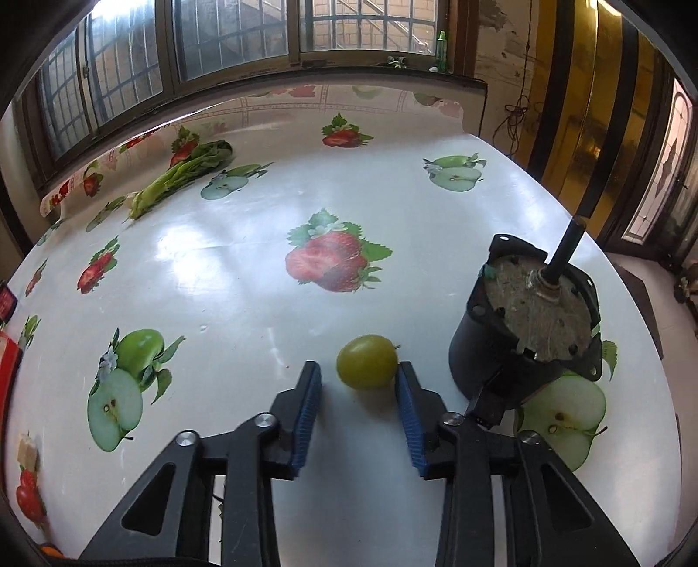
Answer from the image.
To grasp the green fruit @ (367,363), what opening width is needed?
Approximately 1.1 in.
